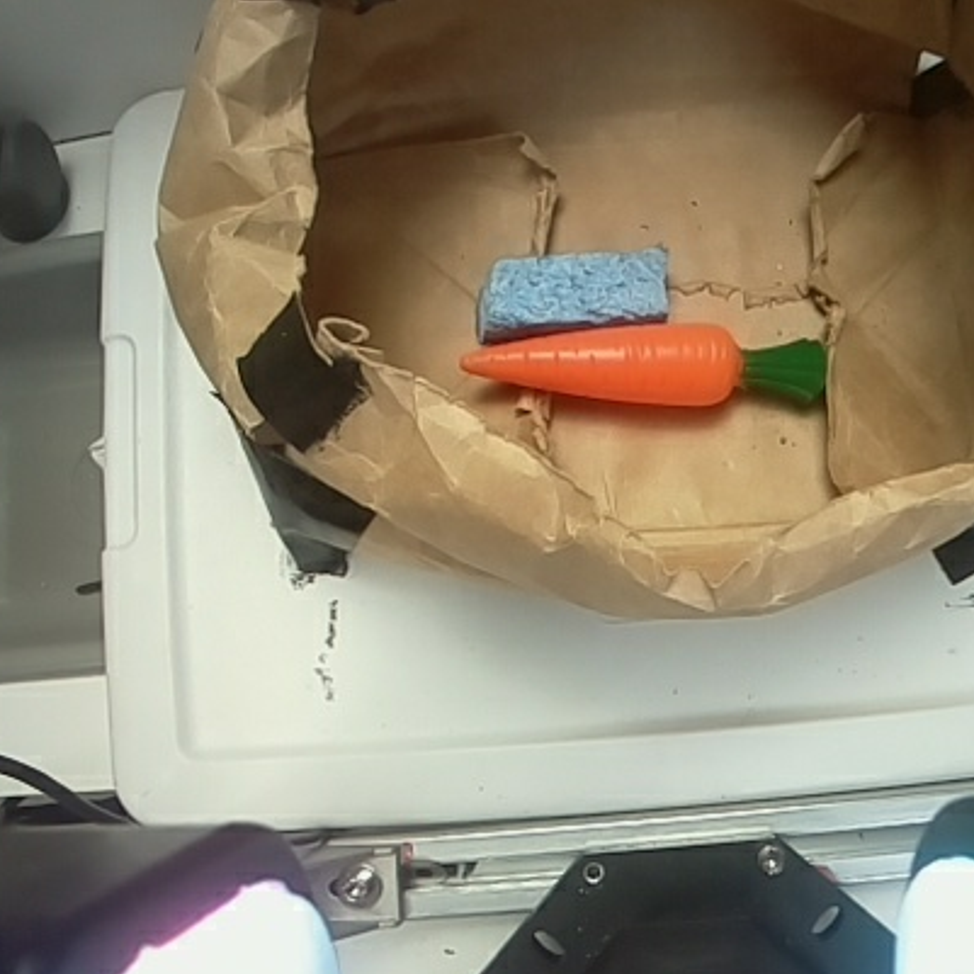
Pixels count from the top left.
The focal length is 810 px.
What's the end-to-end length of the blue sponge? 6.7 cm
